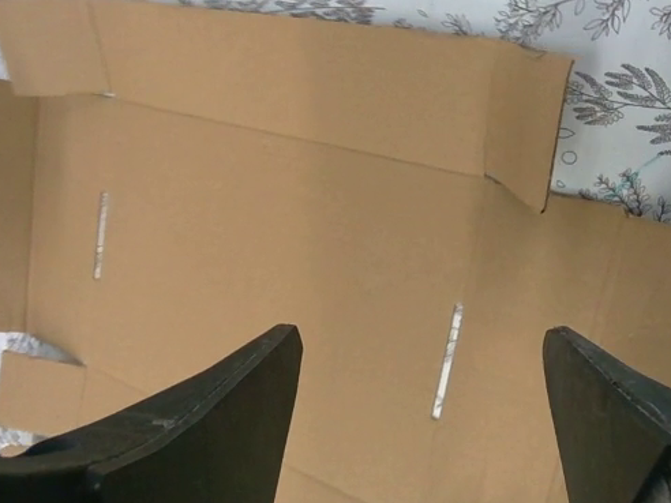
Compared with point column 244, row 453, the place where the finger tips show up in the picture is higher.
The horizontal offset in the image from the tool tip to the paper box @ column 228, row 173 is 111 millimeters to the left.
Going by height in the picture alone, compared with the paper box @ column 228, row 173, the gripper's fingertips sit lower.
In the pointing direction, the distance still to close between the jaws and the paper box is 173 millimeters.
